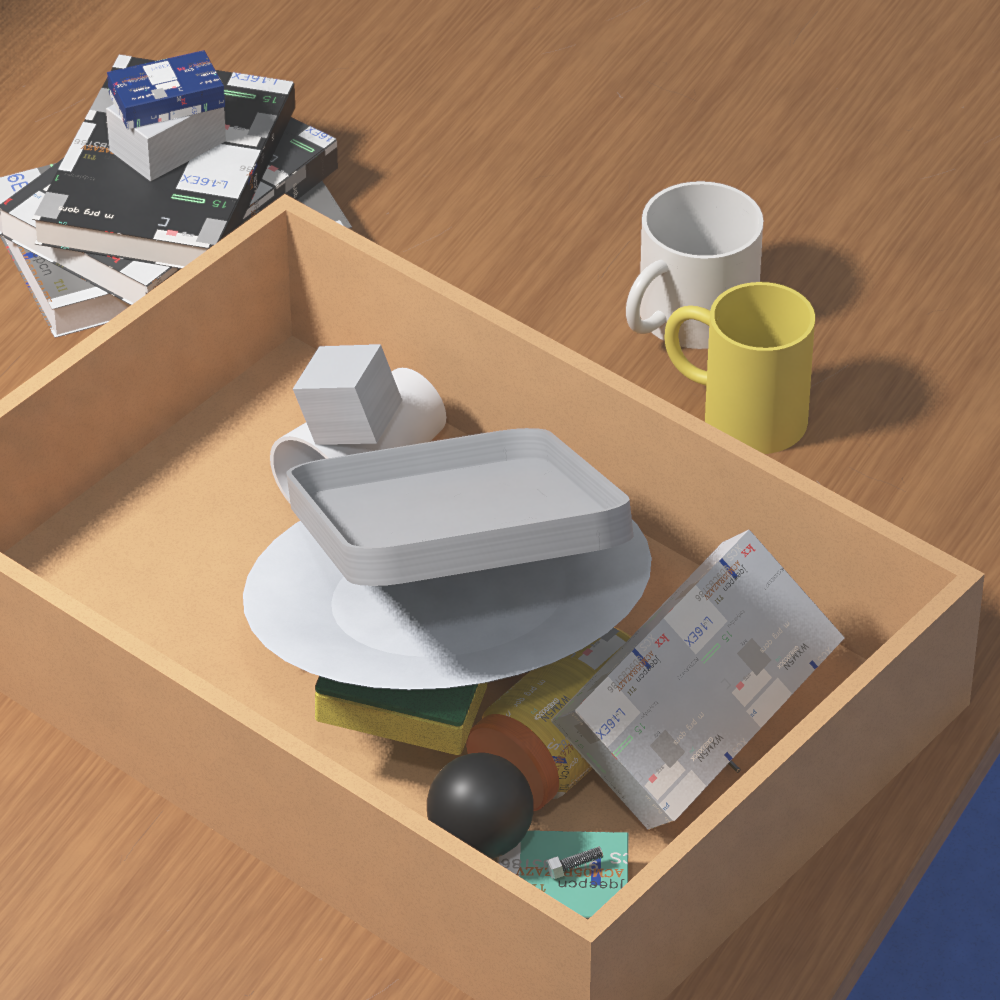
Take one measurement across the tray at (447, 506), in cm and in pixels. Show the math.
Actual span ≈ 19.3 cm
Edges: (308, 529), (609, 481)
Apparent span = sqrt((609 - 308)^2 + (529 - 481)^2) = 305 px
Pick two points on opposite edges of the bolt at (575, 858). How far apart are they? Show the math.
Actual span ≈ 3.6 cm
Edges: (548, 870), (600, 849)
Apparent span = sqrt((600 - 548)^2 + (870 - 849)^2) = 56 px
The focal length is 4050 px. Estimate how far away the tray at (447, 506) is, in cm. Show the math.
Distance from the camera = focal length * actual span / apparent span = 4050 * 19.3 / 305 = 256.3 cm
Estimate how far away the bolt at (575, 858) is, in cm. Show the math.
Distance from the camera = focal length * actual span / apparent span = 4050 * 3.6 / 56 = 260.4 cm
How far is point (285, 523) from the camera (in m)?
2.783
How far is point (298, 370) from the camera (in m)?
2.898
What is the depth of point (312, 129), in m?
3.017
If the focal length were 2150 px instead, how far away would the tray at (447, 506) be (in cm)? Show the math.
Distance from the camera = focal length * actual span / apparent span = 2150 * 19.3 / 305 = 136.0 cm
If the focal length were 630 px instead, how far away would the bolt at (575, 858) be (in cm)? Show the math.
Distance from the camera = focal length * actual span / apparent span = 630 * 3.6 / 56 = 40.5 cm
